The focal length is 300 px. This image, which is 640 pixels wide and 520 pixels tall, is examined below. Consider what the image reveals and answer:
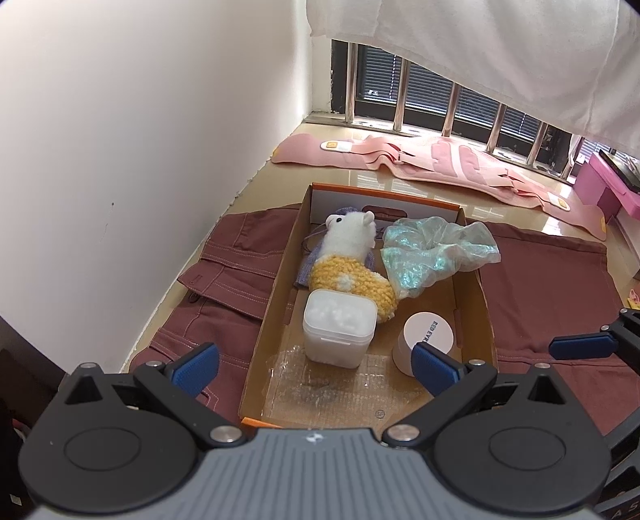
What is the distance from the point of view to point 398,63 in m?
0.702

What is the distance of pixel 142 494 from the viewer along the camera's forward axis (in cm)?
3.4

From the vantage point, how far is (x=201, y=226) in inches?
17.59

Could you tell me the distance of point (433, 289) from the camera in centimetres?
38.9

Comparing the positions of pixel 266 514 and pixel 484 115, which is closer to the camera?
pixel 266 514

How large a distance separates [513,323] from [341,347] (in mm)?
258

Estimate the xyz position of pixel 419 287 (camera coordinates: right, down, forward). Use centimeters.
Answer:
(10.4, 2.8, 30.7)

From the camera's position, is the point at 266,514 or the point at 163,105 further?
the point at 163,105

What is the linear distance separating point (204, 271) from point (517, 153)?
0.898m

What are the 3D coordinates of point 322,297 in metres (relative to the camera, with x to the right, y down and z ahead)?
(0.002, 0.034, 0.274)

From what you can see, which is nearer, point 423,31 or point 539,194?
point 423,31

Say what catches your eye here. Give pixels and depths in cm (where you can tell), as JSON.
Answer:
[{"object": "open cardboard box", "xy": [273, 313], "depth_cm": 29.7}, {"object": "crumpled iridescent plastic bag", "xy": [431, 252], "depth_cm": 33.0}, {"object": "white wall", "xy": [134, 140], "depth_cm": 26.6}, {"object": "maroon garment", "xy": [545, 280], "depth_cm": 40.0}, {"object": "pink round jar", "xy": [427, 338]}, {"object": "pink box", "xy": [605, 191]}]

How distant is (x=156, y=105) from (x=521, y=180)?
74.5 centimetres

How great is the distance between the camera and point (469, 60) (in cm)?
50.5

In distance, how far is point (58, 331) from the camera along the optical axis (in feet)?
0.675

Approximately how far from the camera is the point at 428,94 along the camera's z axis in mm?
735

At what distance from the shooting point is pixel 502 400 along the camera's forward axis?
0.259ft

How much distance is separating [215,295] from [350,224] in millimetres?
184
